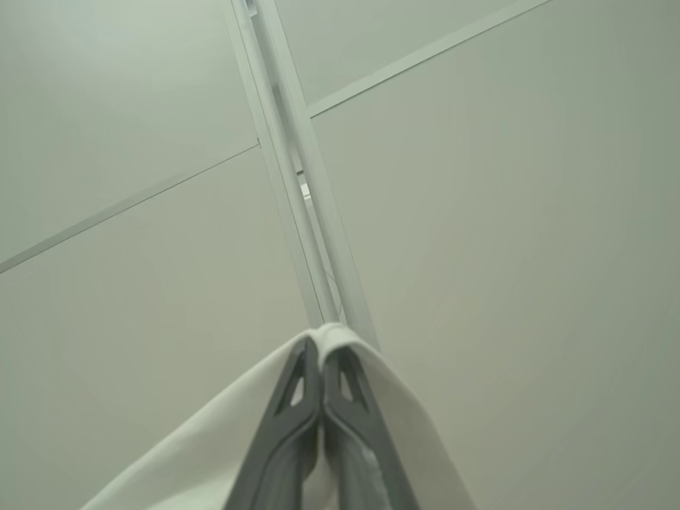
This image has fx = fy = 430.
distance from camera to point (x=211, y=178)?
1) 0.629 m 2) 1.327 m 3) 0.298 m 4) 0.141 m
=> 1)
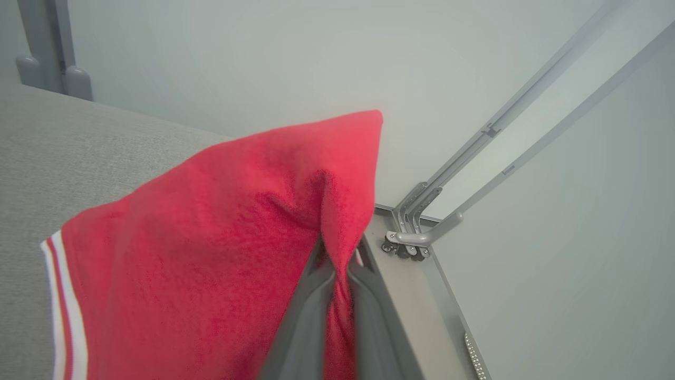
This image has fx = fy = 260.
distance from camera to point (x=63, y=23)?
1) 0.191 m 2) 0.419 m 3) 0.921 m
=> 2)
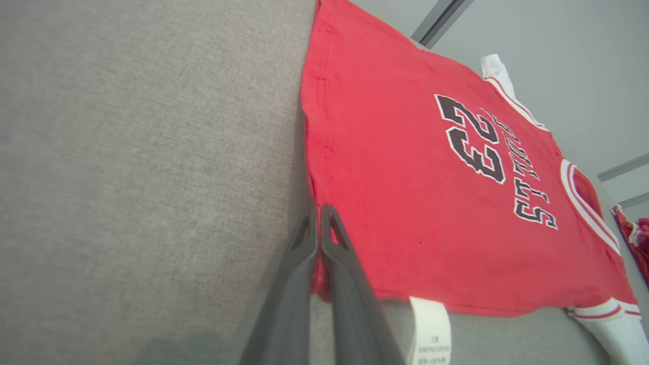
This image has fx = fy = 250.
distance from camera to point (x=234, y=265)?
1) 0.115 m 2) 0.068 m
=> 1)
